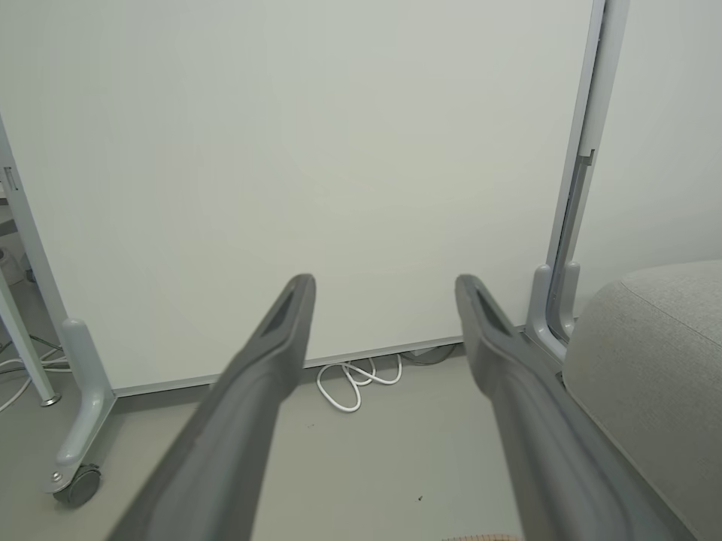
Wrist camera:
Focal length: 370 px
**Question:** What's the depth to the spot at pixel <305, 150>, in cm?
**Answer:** It's roughly 63.8 cm from the lens.

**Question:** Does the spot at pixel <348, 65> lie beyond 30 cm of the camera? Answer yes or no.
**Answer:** Yes.

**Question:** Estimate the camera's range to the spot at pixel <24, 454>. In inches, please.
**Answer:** Around 28.9 in.

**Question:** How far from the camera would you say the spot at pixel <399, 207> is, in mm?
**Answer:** The camera is 709 mm from the spot at pixel <399, 207>.

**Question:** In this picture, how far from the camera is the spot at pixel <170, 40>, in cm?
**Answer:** I'd estimate 54.4 cm.

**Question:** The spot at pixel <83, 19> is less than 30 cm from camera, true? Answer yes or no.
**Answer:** No.

